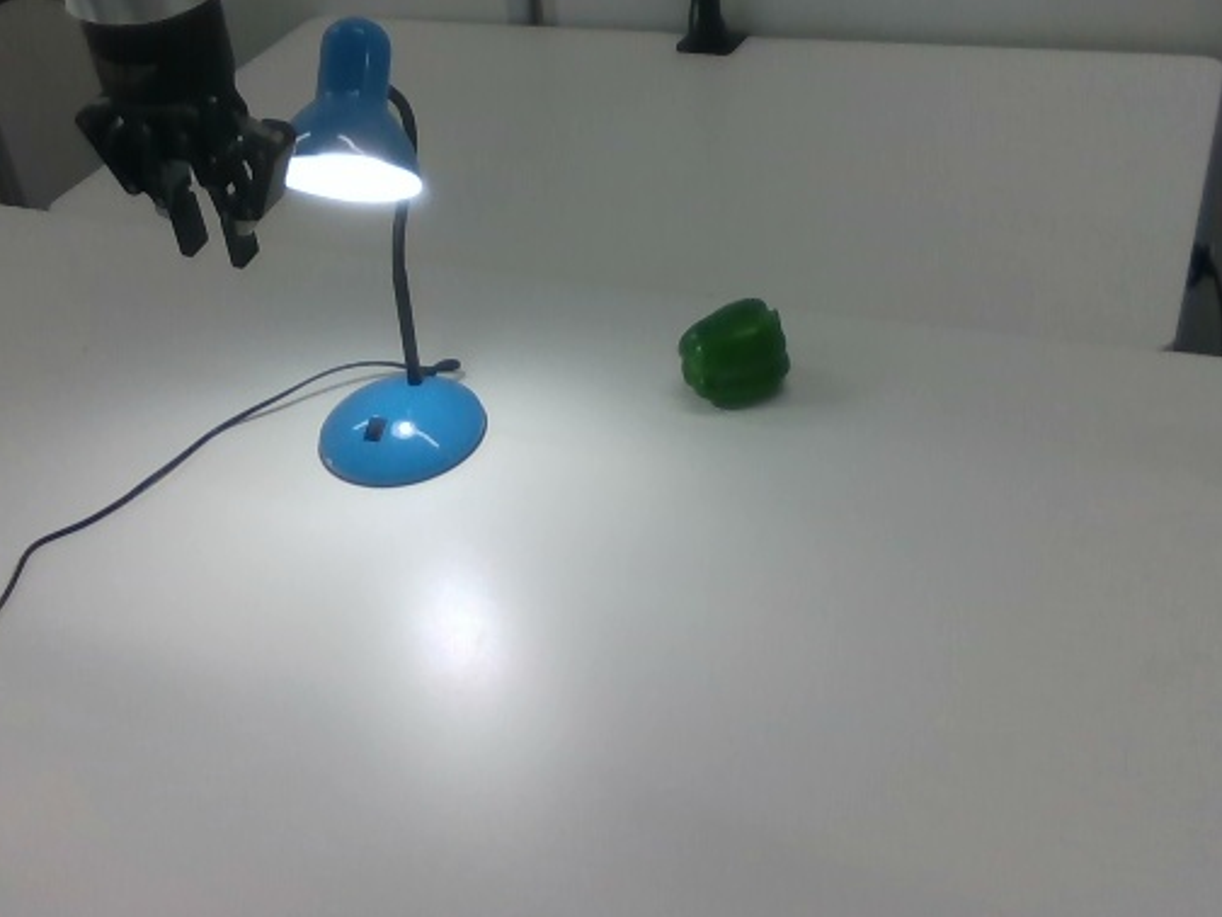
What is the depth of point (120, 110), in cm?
84.8
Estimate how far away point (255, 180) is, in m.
0.84
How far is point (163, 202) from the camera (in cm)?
88.4
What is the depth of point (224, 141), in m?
0.83
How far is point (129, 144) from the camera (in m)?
0.88
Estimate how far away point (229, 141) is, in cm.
83.4
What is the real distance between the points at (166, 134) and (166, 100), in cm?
5.0
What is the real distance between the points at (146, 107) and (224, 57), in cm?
5.1
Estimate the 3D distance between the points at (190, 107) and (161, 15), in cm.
6.3
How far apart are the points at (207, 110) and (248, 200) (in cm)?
5.9
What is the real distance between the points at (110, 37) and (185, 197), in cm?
14.1
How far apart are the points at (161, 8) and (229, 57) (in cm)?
6.4
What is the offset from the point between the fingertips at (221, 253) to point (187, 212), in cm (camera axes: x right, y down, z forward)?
-1.8, -2.4, -1.2
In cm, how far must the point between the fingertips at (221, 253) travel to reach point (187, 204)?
3.7
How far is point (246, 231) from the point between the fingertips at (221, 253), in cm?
4.1
